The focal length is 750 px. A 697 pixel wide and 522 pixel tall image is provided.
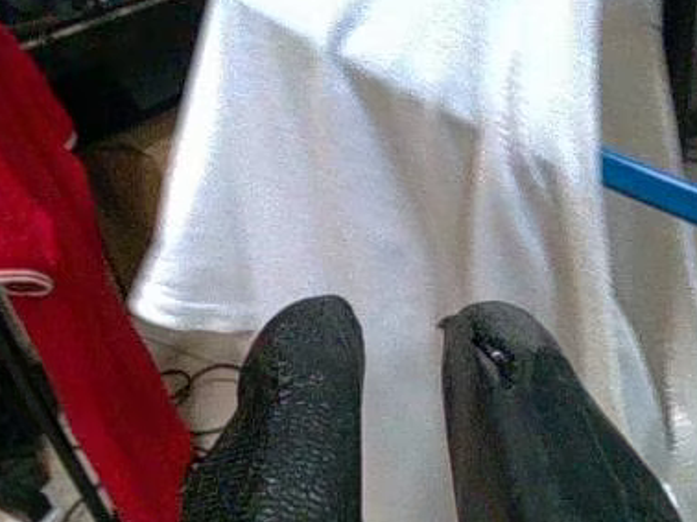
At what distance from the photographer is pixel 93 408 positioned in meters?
0.839

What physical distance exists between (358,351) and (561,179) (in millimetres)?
89

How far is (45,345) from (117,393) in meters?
0.112

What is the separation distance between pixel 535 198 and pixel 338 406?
0.345 feet

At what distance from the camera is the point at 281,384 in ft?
0.236

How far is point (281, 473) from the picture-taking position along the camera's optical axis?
0.203ft

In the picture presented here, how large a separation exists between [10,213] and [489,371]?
74.2 cm

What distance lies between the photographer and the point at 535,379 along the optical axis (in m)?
0.073

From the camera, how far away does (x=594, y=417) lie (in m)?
0.071

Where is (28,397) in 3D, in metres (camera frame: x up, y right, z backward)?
(-0.161, -0.376, -0.873)

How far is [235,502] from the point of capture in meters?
0.061

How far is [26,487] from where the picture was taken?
105.1cm

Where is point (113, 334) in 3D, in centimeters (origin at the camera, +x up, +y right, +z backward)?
(-8.7, -27.5, -87.3)

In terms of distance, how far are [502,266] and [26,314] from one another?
0.712 metres

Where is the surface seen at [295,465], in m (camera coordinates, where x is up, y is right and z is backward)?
(-0.017, -0.004, -0.063)

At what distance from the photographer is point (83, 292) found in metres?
0.822

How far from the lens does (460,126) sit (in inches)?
6.95
